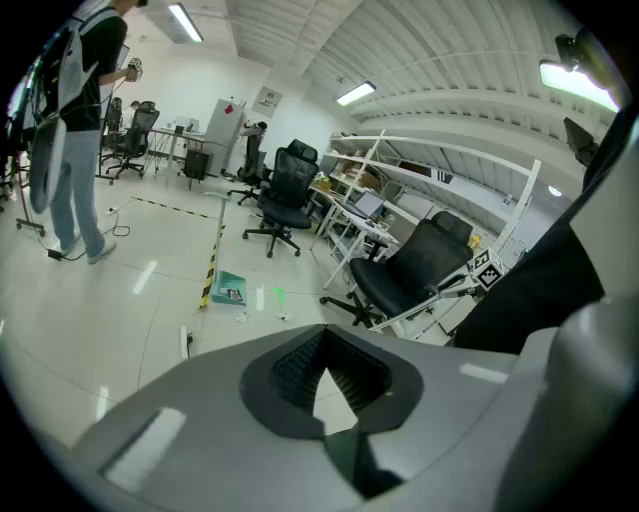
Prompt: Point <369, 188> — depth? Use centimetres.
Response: 239

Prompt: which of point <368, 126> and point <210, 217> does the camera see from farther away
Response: point <368, 126>

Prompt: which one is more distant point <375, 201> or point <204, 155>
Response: point <204, 155>

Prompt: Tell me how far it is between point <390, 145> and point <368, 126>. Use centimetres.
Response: 186

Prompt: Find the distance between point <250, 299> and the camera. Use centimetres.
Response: 105

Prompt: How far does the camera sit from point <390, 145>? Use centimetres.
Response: 204

